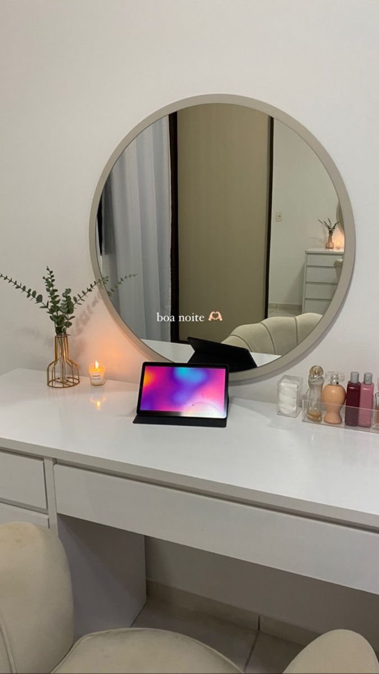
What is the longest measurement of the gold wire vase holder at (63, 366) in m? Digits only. 0.16
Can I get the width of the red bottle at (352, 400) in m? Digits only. 0.03
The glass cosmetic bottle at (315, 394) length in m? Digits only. 0.15
